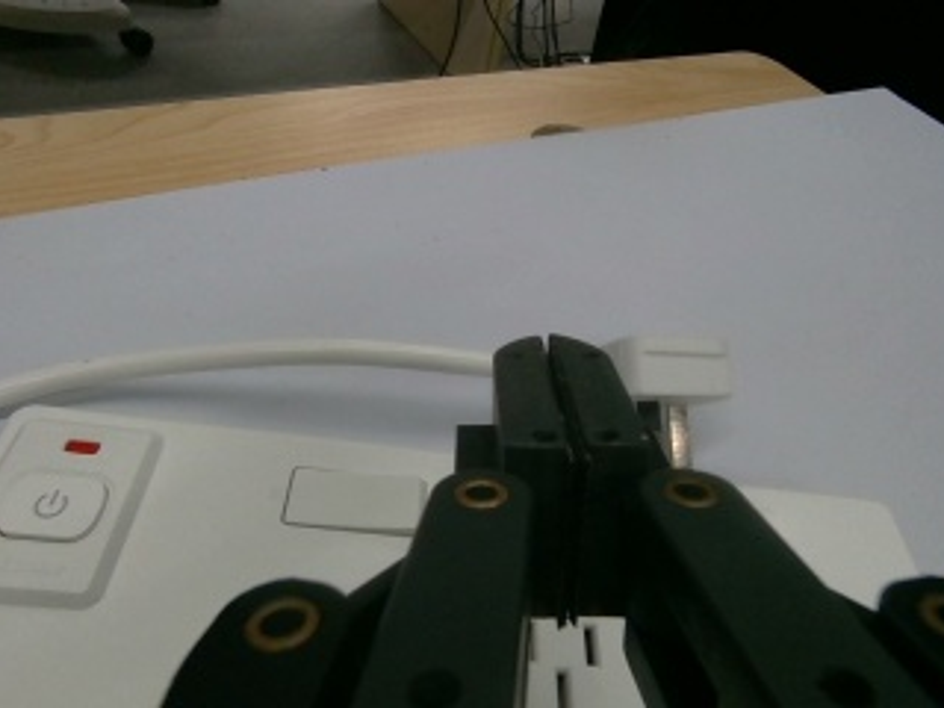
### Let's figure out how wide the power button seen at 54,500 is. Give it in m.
Somewhere near 0.02 metres.

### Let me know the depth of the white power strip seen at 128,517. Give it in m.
0.13 metres or so.

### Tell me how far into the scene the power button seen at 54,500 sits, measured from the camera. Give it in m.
Around 0.12 metres.

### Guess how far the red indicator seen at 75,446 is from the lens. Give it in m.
The red indicator seen at 75,446 sits about 0.13 metres away.

